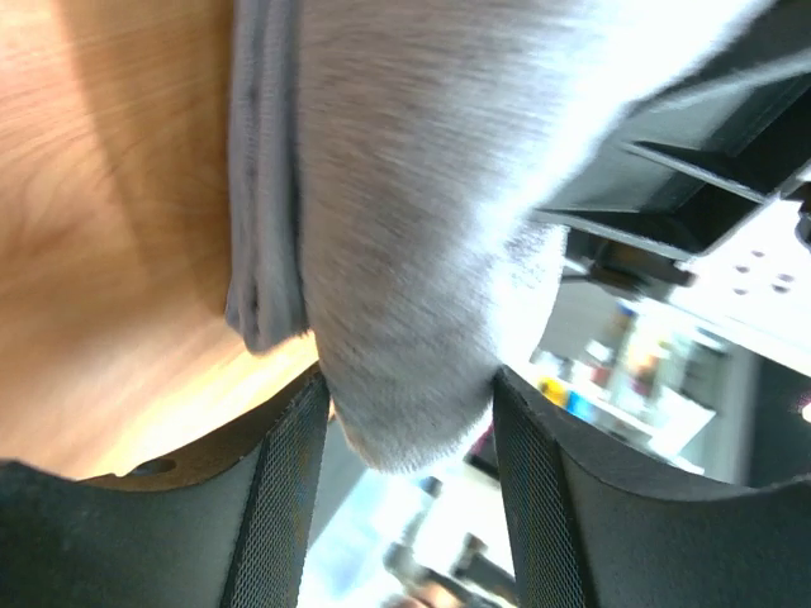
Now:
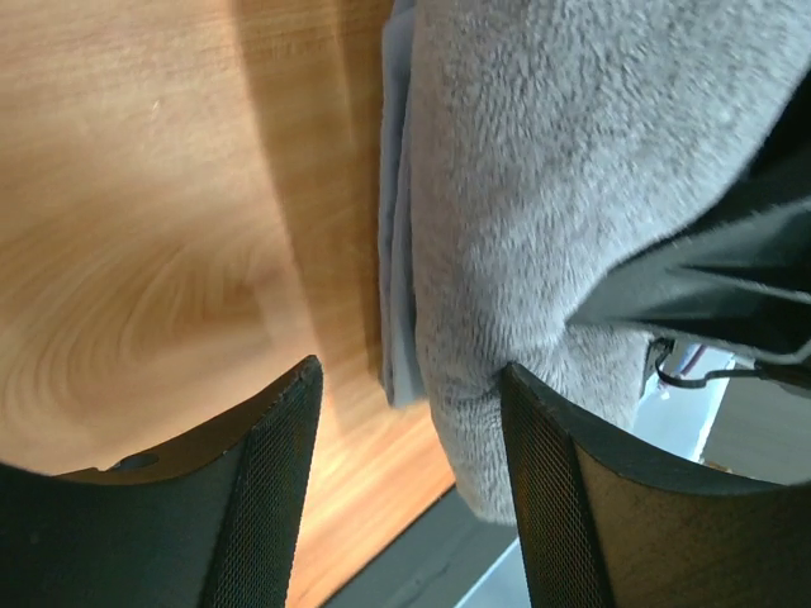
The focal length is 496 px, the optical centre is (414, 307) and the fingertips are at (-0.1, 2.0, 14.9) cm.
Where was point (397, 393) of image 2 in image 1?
[262, 333]
